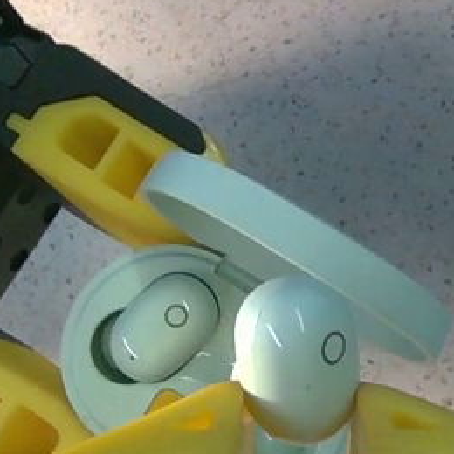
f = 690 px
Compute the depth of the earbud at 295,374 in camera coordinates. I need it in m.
0.081 metres

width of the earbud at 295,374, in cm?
1.5 centimetres

